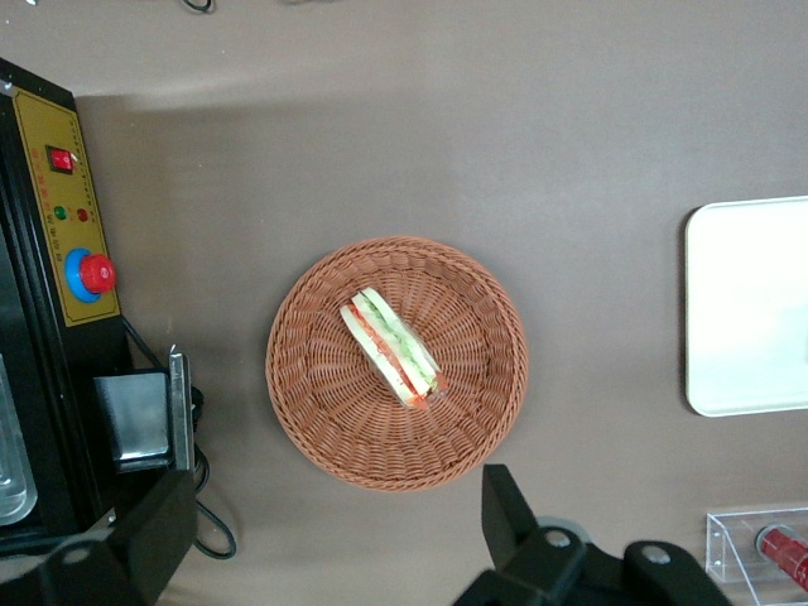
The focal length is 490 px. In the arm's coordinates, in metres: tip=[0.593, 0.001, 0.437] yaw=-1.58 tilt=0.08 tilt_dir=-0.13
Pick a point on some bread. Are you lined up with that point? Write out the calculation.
Bread: at (393, 347)
Going straight down, the gripper lands at: (391, 329)
Error right in the image ≈ 0.002 m
Error up in the image ≈ -0.017 m
Image right, in the arm's axes = (cos(yaw), sin(yaw)) = (cos(-1.58), sin(-1.58)) = (-0.009, -1.000)
Image up, in the arm's axes = (-sin(yaw), cos(yaw)) = (1.000, -0.009)
Move = error right × image right + error up × image up = 0.002 × (-0.009, -1.000) + (-0.017) × (1.000, -0.009) = (-0.017, -0.002) m
Target = tip + move = (0.593, 0.001) + (-0.017, -0.002) = (0.576, -0.001) m
Length of the move = √((-0.017)² + (-0.002)²) = 0.017 m
Lined up (within 0.02 m)? 0.017 < 0.02, so yes
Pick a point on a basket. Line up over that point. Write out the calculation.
Basket: at (316, 417)
Going straight down, the gripper lands at: (391, 329)
Error right in the image ≈ -0.092 m
Error up in the image ≈ -0.112 m
Image right, in the arm's axes = (cos(yaw), sin(yaw)) = (cos(-1.58), sin(-1.58)) = (-0.009, -1.000)
Image up, in the arm's axes = (-sin(yaw), cos(yaw)) = (1.000, -0.009)
Move = error right × image right + error up × image up = -0.092 × (-0.009, -1.000) + (-0.112) × (1.000, -0.009) = (-0.111, 0.093) m
Target = tip + move = (0.593, 0.001) + (-0.111, 0.093) = (0.482, 0.094) m
Length of the move = √((-0.111)² + 0.093²) = 0.145 m
Lined up already (within 0.02 m)? 0.145 ≥ 0.02, so no
